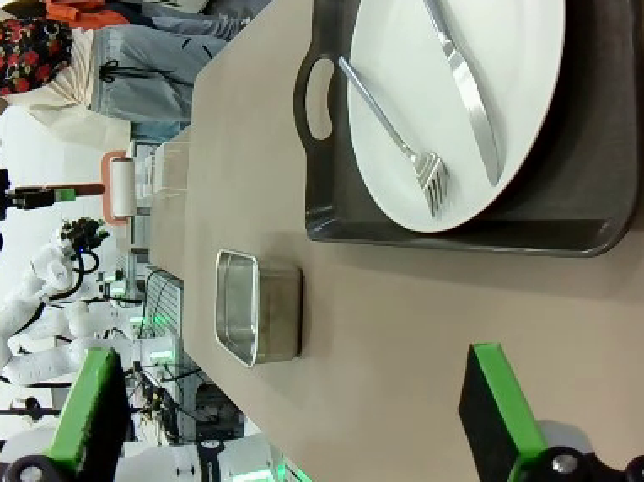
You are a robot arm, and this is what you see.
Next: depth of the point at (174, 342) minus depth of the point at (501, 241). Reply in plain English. 1886 millimetres farther.
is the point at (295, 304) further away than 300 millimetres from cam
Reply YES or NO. YES
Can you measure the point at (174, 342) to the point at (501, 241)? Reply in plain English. roughly 2034 millimetres
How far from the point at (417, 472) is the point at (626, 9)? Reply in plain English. Somewhere around 364 millimetres.
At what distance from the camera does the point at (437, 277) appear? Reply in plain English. It's roughly 450 millimetres from the lens.
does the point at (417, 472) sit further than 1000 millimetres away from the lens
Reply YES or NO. NO
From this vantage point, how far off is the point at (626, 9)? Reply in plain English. Roughly 265 millimetres.
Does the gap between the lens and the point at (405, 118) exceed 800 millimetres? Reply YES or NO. NO
